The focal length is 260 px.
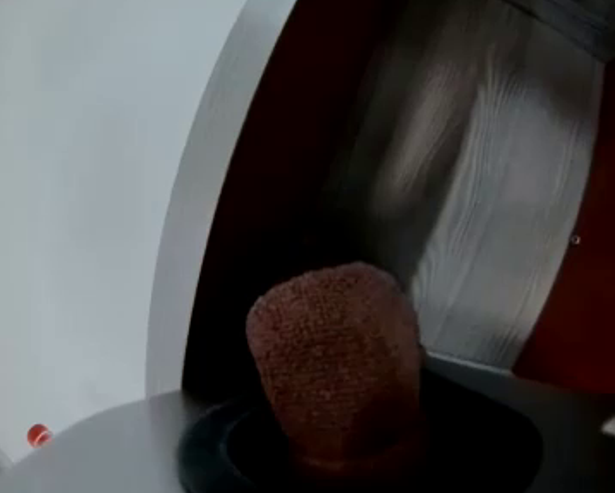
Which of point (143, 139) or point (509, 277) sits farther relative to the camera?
point (143, 139)

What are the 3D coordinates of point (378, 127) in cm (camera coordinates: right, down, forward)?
(4.8, -8.2, 16.2)

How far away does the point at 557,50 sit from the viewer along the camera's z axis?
0.119 m

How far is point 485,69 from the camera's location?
0.138 meters

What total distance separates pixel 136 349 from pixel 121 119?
0.206 m

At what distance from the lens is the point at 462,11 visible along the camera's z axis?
131 millimetres

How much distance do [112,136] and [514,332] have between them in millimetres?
378

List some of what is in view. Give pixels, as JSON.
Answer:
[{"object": "cloth", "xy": [334, 363]}]

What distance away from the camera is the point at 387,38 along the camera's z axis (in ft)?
0.485

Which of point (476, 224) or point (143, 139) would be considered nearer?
point (476, 224)

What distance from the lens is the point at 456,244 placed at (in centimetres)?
16.6

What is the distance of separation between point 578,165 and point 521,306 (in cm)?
12.6

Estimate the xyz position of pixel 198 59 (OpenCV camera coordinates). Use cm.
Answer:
(-9.0, -14.4, 17.1)

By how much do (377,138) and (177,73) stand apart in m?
0.166

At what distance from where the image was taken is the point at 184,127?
0.180 m

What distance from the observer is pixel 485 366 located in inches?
6.91

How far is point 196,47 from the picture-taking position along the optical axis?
0.169 meters

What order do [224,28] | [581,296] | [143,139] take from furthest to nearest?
1. [143,139]
2. [224,28]
3. [581,296]
